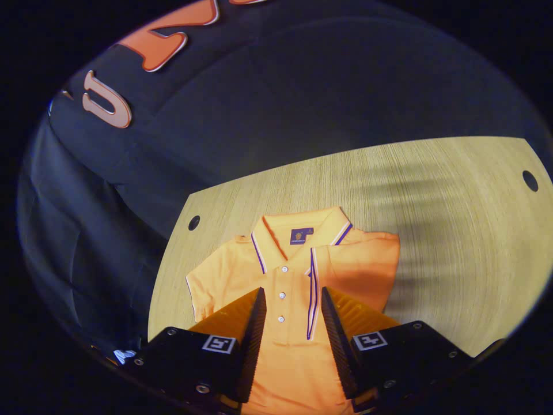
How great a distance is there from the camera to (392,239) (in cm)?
19.5

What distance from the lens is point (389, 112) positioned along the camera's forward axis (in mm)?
218

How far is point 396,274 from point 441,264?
62mm

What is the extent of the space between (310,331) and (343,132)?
34.6cm

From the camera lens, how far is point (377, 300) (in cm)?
16.0

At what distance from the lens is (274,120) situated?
0.289 metres

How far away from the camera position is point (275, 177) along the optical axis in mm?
403

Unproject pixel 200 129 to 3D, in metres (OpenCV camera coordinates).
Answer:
(-0.159, -0.182, 0.329)

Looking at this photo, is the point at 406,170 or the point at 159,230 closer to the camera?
the point at 406,170

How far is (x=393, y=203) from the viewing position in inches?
8.86

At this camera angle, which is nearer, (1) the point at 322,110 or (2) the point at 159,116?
(1) the point at 322,110

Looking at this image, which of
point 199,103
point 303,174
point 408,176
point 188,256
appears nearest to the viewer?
point 408,176

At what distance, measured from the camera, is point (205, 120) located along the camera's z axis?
0.304 m

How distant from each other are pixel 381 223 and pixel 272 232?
17.1cm

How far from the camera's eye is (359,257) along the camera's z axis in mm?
199

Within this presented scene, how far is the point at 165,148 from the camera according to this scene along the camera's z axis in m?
0.407

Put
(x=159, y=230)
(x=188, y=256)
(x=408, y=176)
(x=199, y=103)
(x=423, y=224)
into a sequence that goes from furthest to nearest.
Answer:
(x=159, y=230)
(x=188, y=256)
(x=199, y=103)
(x=408, y=176)
(x=423, y=224)

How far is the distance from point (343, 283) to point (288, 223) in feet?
0.465

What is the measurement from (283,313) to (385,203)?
0.222 m

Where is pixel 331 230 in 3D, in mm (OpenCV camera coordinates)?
(74, 35, 242)

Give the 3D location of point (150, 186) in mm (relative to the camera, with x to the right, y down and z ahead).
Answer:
(-474, -92, 578)

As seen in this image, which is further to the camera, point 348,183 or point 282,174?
point 282,174

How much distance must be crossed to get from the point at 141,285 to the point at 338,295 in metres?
1.072
